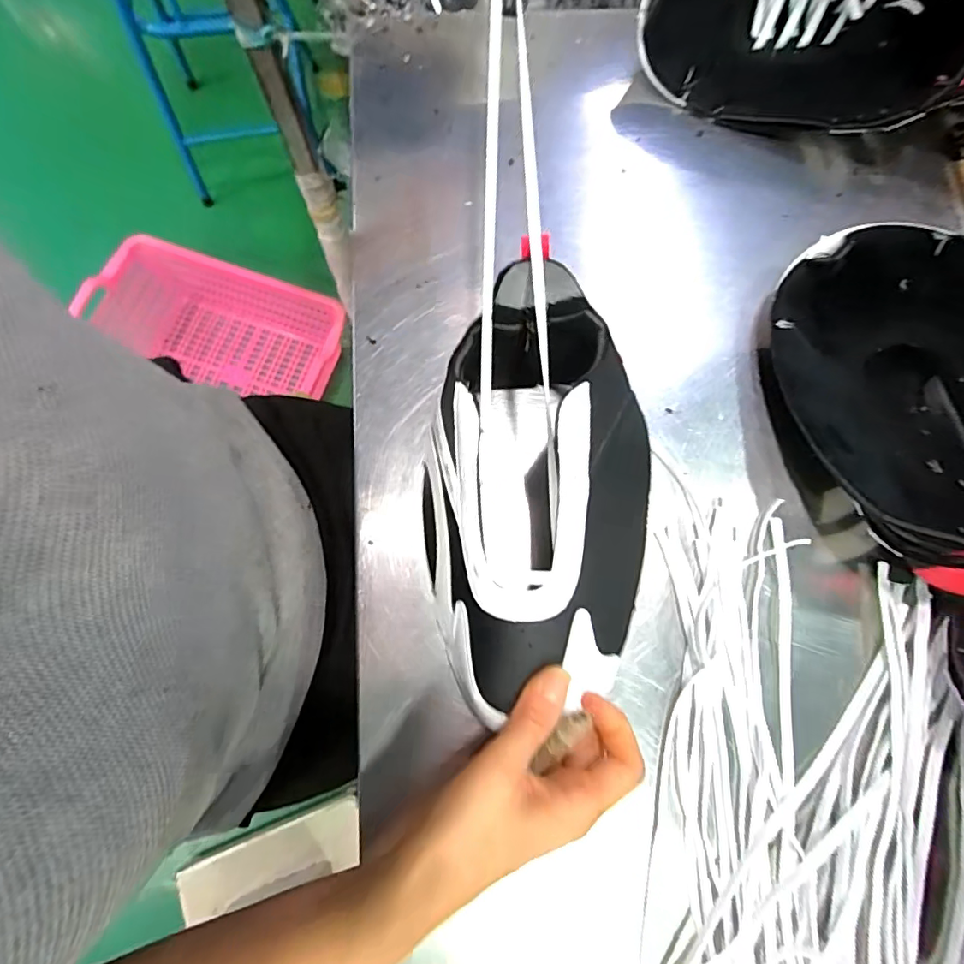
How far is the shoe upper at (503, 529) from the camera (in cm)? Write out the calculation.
Opposite edges: (525, 257), (491, 730)
Physical span ~ 28.5 cm
Span in pixels = sqrt((525 - 491)**2 + (730 - 257)**2) = 474 px
Focal length ~ 510 px
Distance = focal length * physical span / span in pixels = 510 * 28.5 / 474 = 30.7 cm
